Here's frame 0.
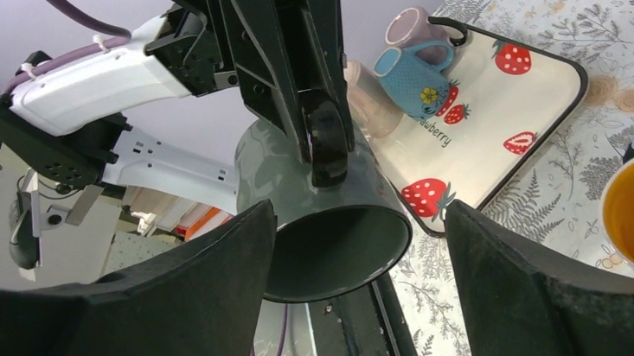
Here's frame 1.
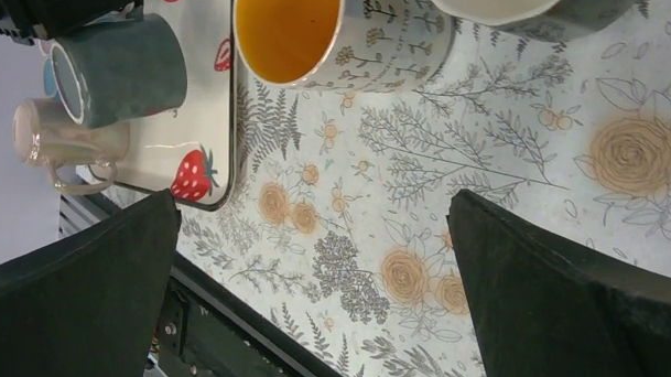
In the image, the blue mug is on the left.
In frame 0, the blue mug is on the right.
